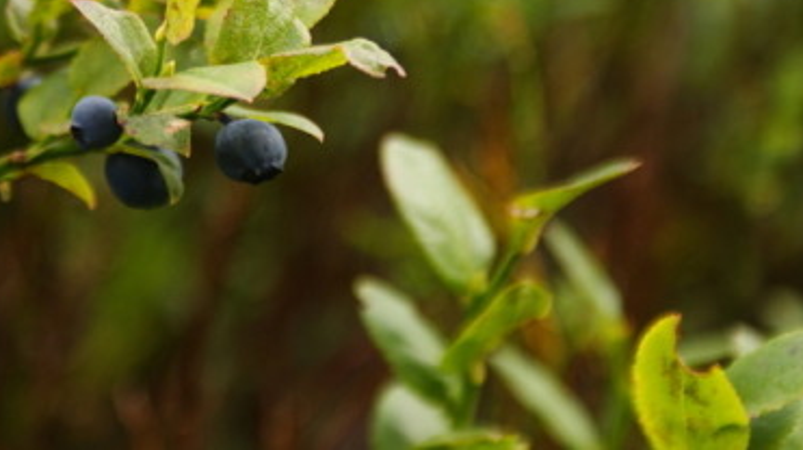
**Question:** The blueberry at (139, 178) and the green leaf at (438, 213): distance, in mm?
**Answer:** 47

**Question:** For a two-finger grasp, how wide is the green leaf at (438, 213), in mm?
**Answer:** 8

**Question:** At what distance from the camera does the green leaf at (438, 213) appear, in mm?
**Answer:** 240

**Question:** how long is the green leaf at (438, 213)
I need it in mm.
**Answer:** 22

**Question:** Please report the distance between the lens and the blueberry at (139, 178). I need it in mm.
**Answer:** 206

